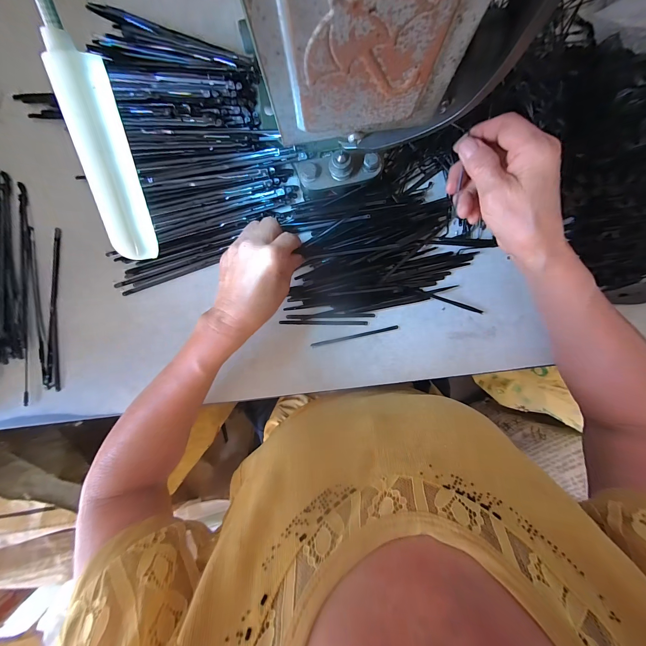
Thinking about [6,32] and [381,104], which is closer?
[381,104]

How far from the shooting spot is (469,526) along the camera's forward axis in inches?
6.99

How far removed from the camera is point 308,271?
1.061 feet

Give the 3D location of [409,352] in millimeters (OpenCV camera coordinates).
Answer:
(98, 34, 326)

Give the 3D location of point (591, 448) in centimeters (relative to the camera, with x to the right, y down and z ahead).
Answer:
(25.9, 12.1, 27.8)

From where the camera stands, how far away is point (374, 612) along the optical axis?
149mm

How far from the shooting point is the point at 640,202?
0.958 ft

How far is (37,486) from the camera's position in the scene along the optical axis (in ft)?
1.312

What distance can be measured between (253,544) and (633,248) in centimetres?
44.4

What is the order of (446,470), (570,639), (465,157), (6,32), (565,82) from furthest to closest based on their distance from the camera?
(6,32) > (565,82) > (465,157) > (446,470) > (570,639)

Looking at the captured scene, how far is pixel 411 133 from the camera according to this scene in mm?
219

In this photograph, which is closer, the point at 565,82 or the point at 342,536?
the point at 342,536

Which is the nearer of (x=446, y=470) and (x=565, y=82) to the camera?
(x=446, y=470)

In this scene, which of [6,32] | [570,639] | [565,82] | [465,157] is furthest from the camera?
[6,32]

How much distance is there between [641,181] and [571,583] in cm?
35.9

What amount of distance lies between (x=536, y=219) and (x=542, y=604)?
23.4cm

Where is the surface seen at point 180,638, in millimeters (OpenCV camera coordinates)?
(-79, 176, 161)

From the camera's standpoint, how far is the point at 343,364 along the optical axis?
1.092 ft

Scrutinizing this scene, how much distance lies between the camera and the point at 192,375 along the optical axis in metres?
0.254

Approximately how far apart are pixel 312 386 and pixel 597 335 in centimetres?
26.5

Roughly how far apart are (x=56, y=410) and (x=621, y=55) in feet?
2.252

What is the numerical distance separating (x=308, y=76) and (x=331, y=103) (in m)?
0.022

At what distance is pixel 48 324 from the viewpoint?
33.7 centimetres
